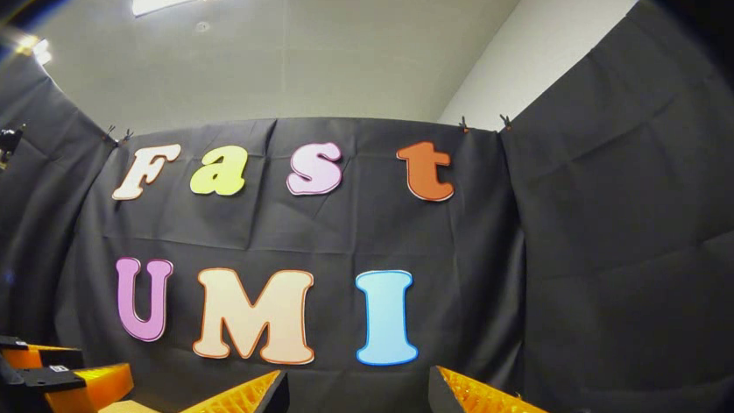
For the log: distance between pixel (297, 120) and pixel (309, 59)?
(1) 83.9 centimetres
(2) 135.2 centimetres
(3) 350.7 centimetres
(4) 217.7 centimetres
(2) 135.2 centimetres
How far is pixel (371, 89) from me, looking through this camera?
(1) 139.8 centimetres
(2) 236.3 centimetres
(2) 236.3 centimetres
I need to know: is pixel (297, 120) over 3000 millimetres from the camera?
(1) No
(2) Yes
(1) No
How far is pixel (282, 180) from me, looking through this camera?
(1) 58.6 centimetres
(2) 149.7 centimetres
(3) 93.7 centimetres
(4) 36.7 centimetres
(3) 93.7 centimetres
